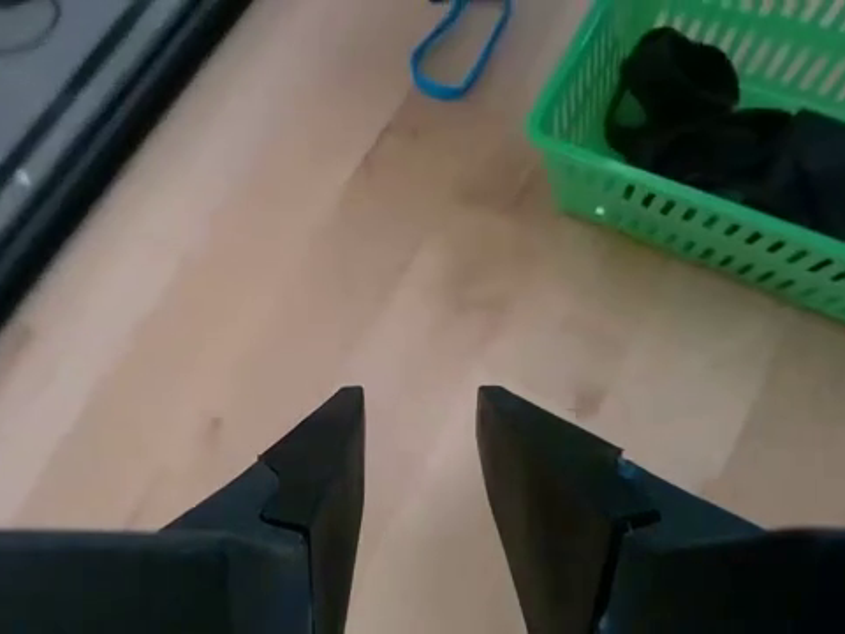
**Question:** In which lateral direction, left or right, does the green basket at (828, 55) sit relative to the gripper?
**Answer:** I'm going with right.

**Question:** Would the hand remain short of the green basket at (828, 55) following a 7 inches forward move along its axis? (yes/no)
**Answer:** no

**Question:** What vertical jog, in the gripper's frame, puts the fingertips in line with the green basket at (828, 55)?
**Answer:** Move 3.1 inches up.

